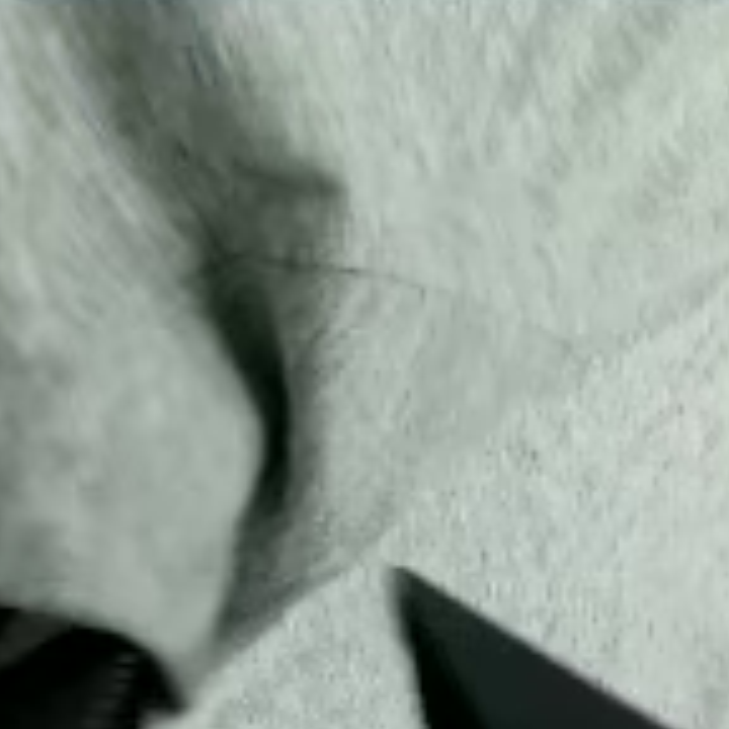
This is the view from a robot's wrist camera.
the surface at column 458, row 539 depth - 287 millimeters
nearest pick (the surface at column 691, row 367, the surface at column 270, row 701) - the surface at column 270, row 701
Distance (the surface at column 559, row 483, the surface at column 270, row 701) - 96 millimeters
camera range to the surface at column 615, row 22 - 276 millimeters
the surface at column 559, row 483 depth estimate - 310 millimeters
depth of the surface at column 655, row 78 - 291 millimeters
